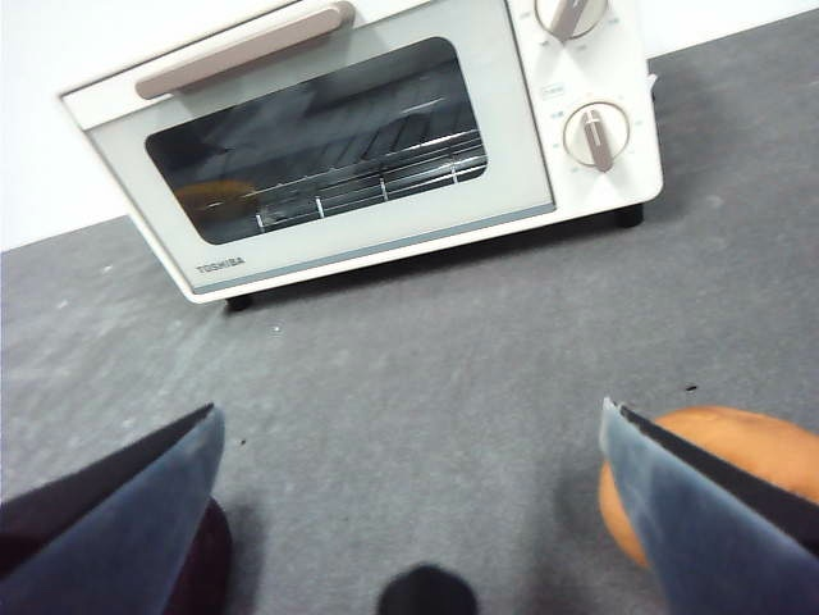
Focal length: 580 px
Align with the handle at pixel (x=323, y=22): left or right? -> Left
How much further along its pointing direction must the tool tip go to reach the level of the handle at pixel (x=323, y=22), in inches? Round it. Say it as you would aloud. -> Nine inches
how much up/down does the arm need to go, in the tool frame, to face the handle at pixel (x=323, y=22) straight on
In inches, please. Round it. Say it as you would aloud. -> Up four inches
